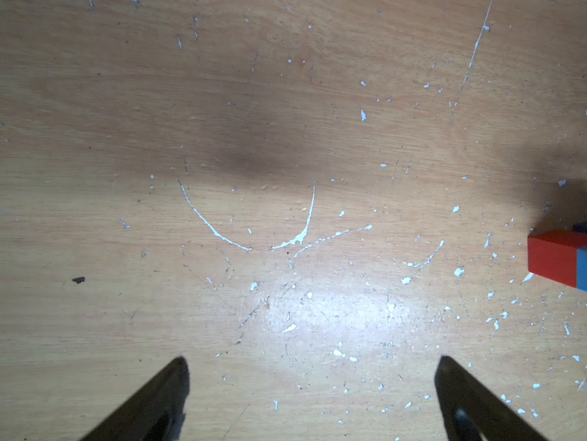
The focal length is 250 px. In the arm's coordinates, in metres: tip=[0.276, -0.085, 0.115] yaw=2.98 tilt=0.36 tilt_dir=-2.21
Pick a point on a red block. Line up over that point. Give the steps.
Red block: pixel (553, 247)
Going straight down, the gripper lands at: (279, 269)
Gap right in the picture ≈ 0.233 m
Gap up in the picture ≈ 0.013 m
Picture right, in the arm's axes = (cos(yaw), sin(yaw)) = (cos(2.98), sin(2.98)) = (-0.987, 0.161)
Picture up, in the arm's axes = (-sin(yaw), cos(yaw)) = (-0.161, -0.987)
Move = gap right * picture right + gap up * picture up = 0.233 * (-0.987, 0.161) + 0.013 * (-0.161, -0.987) = (-0.232, 0.025) m
Target = tip + move = (0.276, -0.085) + (-0.232, 0.025) = (0.044, -0.060) m
Length of the move = sqrt((-0.232)^2 + 0.025^2) = 0.233 m
Lined up to begin with (within 0.02 m)? 0.233 >= 0.02, so no
